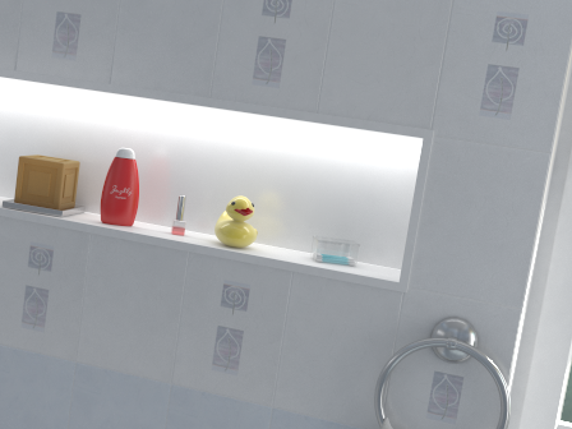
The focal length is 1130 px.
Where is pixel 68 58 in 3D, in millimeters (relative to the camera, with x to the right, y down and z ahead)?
(-518, -372, 2681)

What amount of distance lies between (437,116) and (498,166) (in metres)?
0.17

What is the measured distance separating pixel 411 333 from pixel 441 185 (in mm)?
330

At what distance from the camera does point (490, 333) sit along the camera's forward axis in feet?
8.05

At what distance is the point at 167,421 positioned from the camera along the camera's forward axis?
2670mm

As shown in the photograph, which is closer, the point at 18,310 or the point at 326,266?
the point at 326,266

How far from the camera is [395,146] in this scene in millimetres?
2678

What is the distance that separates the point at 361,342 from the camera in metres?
2.53

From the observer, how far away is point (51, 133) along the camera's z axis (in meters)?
2.91

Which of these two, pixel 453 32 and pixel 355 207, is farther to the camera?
pixel 355 207

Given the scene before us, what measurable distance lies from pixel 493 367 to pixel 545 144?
476mm

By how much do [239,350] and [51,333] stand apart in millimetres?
485

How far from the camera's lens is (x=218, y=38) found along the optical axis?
2.58 meters

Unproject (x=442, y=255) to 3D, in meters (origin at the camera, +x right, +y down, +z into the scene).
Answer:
(0.34, 0.09, 2.47)

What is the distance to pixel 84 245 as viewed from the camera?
2.70m

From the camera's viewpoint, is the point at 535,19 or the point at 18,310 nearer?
the point at 535,19

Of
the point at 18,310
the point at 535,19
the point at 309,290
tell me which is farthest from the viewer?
the point at 18,310

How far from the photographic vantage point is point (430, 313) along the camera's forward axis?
249 cm

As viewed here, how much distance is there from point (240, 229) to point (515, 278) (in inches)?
24.8

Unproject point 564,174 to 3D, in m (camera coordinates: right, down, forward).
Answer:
(0.62, -0.09, 2.60)

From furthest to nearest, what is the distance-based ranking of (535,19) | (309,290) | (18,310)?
(18,310), (309,290), (535,19)

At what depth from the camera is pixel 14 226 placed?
2748mm

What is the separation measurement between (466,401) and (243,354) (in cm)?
51
